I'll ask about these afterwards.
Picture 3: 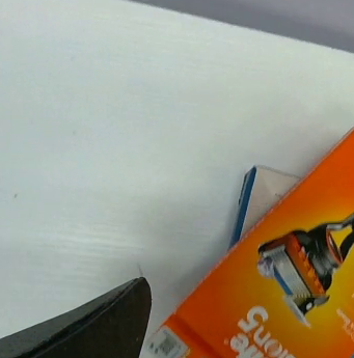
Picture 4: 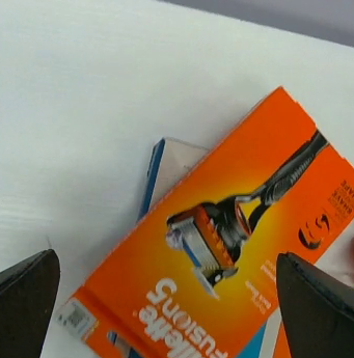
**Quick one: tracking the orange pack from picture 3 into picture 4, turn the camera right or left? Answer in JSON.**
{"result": "left"}

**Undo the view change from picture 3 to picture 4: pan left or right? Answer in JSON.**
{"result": "left"}

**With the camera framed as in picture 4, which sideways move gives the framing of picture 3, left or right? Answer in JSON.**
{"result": "left"}

